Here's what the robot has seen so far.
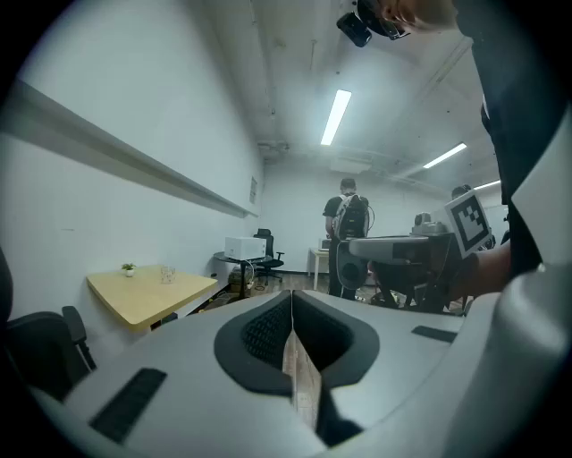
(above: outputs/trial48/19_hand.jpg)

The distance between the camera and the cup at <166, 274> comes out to 1.9 feet.
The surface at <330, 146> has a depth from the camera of 8.4 feet.
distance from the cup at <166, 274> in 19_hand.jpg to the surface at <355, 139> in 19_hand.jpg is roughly 11.2 feet
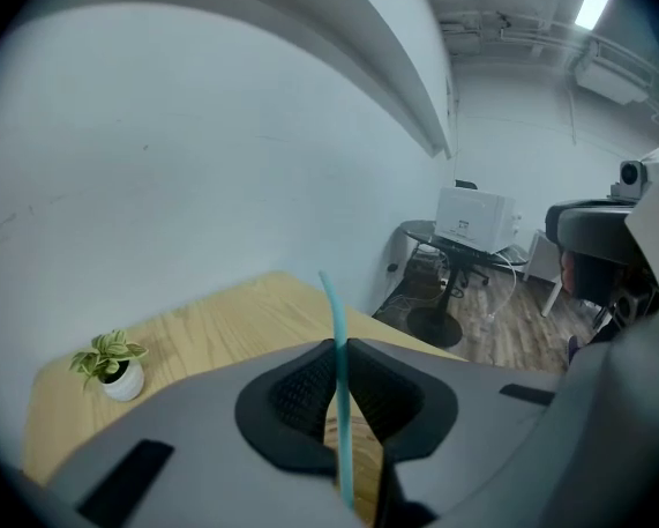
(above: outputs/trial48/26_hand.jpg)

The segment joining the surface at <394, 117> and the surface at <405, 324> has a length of 4.3 feet.
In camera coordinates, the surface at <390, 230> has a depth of 3.3 feet.
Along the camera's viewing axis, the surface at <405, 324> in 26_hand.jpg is 3.9 feet out.
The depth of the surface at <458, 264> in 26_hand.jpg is 3.0 feet.
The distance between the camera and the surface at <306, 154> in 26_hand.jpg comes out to 1.3 feet.
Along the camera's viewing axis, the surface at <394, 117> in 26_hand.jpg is 2.2 feet out.
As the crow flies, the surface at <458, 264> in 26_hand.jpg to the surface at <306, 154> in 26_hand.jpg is 3.3 feet.
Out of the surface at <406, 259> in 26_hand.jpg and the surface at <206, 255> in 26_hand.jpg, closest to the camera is the surface at <206, 255> in 26_hand.jpg.
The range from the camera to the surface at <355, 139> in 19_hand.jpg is 7.6 feet.
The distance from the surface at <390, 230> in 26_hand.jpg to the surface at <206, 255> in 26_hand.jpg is 3.1 feet.
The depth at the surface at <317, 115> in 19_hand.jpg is 6.1 feet.
